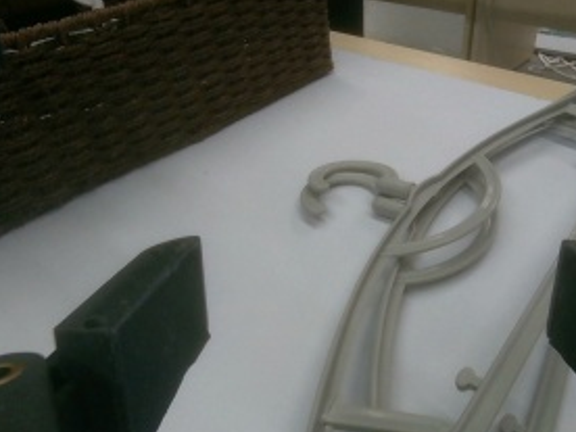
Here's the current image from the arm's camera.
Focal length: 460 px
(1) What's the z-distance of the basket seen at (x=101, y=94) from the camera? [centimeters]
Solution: That's 35.6 centimeters.
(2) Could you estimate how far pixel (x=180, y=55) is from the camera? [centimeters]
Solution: Looks like 38.5 centimeters.
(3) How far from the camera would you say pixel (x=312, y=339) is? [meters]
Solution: Approximately 0.237 meters.
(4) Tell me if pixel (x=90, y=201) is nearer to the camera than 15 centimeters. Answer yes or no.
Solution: no
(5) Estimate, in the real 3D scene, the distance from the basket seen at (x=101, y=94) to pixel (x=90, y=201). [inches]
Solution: roughly 3.2 inches
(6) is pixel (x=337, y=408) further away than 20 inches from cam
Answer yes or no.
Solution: no
